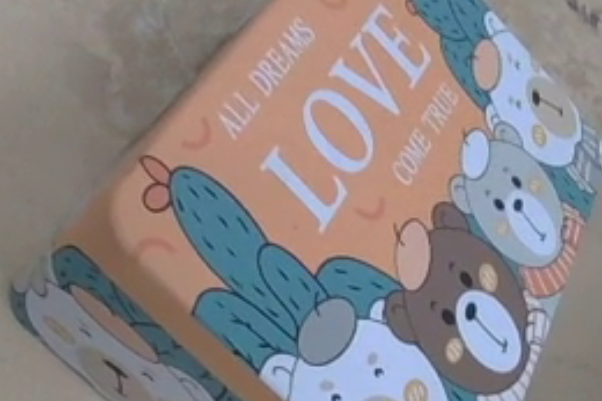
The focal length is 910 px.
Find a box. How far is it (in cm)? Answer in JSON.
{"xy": [309, 283], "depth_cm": 23.1}
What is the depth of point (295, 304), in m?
0.225
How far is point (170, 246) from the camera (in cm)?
21.1
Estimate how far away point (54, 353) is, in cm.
26.6
